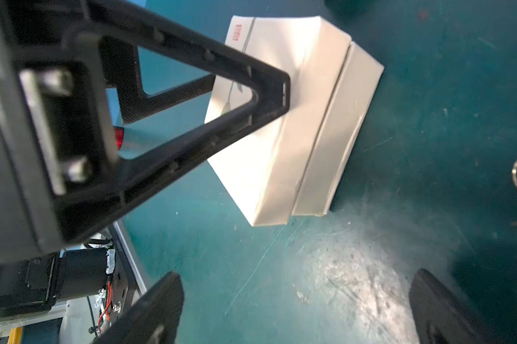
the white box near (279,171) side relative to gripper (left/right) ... Left
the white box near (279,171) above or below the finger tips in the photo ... Above
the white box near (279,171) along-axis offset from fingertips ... 4.2 centimetres
